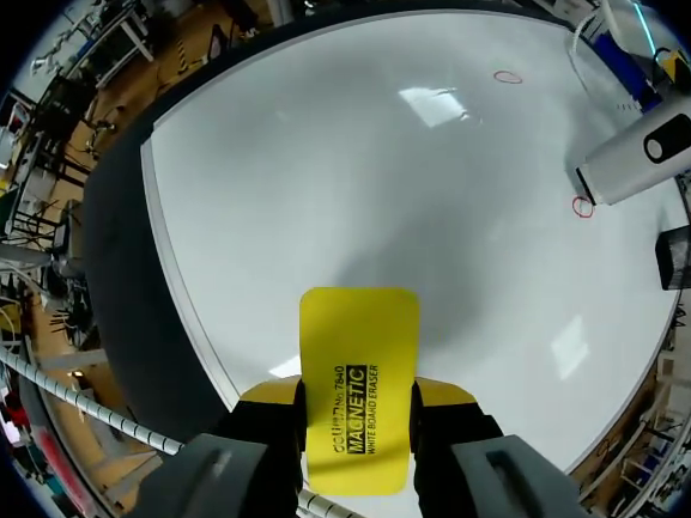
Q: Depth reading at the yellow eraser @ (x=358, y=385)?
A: about 85 mm
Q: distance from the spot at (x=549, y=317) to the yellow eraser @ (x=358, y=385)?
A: about 165 mm
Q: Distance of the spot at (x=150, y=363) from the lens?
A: about 163 mm
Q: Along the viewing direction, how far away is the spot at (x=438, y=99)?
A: about 176 mm
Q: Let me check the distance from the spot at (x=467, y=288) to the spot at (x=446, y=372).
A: about 59 mm
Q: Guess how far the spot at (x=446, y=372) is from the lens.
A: about 147 mm
